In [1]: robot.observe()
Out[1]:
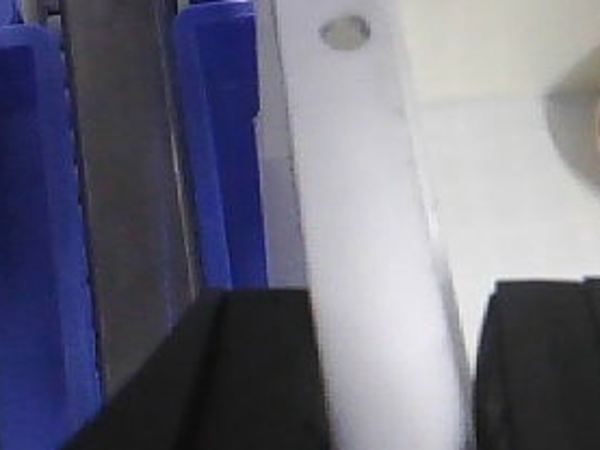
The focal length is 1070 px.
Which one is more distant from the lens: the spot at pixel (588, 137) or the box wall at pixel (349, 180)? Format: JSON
{"result": "spot at pixel (588, 137)"}

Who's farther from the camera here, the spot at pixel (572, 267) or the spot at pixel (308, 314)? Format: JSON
{"result": "spot at pixel (572, 267)"}

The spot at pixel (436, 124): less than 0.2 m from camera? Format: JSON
{"result": false}

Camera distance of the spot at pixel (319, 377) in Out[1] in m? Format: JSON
{"result_m": 0.100}

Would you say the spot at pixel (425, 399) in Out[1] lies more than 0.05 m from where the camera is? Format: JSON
{"result": true}

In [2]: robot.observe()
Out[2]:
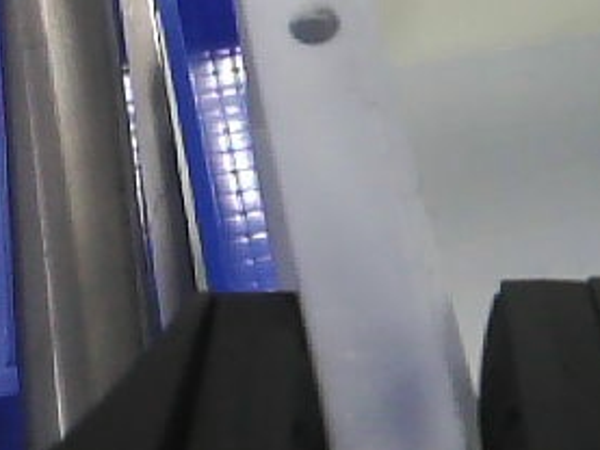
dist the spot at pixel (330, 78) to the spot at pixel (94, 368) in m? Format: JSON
{"result_m": 0.205}

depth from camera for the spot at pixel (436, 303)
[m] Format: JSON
{"result_m": 0.120}

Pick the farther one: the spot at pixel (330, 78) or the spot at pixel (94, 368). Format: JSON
{"result": "spot at pixel (94, 368)"}

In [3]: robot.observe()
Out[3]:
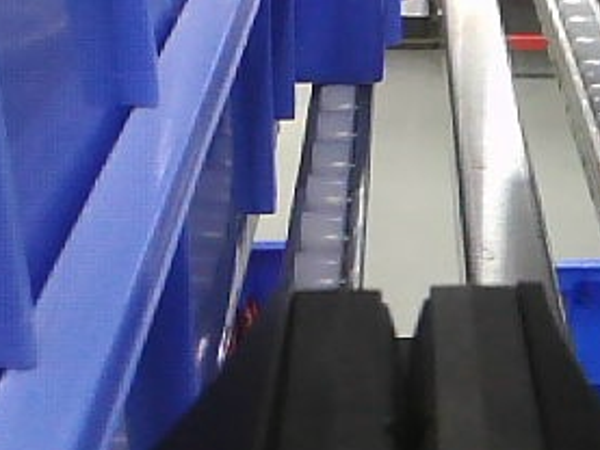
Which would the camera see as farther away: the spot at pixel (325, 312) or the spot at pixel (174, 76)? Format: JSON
{"result": "spot at pixel (174, 76)"}

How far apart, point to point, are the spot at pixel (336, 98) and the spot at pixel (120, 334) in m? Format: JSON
{"result_m": 0.486}

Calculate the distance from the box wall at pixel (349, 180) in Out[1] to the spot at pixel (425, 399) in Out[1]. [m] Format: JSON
{"result_m": 0.025}

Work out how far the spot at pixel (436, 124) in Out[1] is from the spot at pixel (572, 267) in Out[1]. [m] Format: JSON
{"result_m": 0.067}

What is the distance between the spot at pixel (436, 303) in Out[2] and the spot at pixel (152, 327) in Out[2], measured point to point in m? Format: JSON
{"result_m": 0.231}

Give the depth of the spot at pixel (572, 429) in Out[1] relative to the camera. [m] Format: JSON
{"result_m": 0.087}

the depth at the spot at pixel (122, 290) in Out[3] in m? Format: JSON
{"result_m": 0.213}

